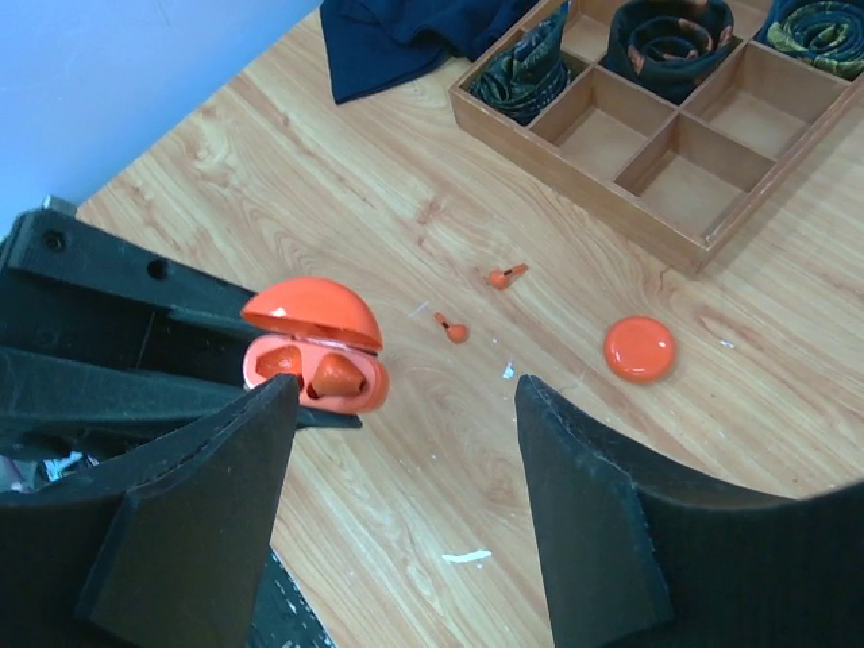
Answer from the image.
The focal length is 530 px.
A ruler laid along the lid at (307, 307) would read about 4 cm.
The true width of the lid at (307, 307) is 2 cm.
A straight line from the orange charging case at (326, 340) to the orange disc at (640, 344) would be 28 cm long.
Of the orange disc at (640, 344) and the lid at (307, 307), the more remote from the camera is the orange disc.
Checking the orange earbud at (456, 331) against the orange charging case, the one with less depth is the orange charging case.
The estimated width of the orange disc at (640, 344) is 5 cm.
